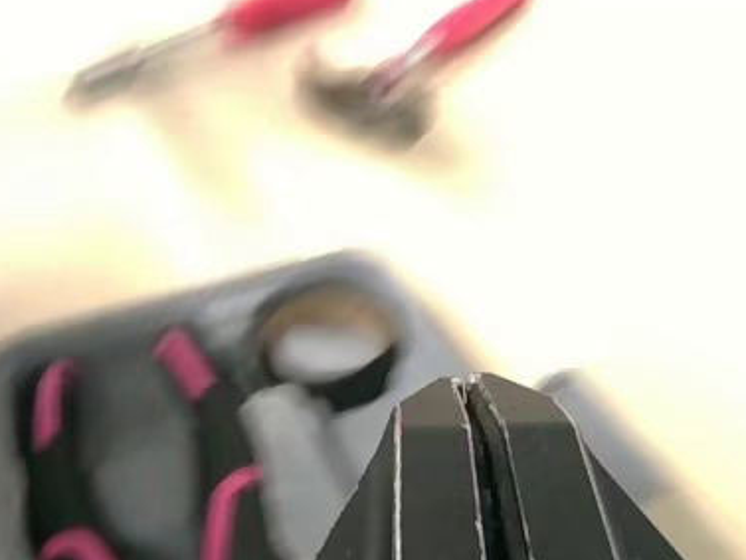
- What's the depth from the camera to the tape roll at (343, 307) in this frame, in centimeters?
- 23.1 cm.
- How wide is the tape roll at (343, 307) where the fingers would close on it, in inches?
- 1.7 in.
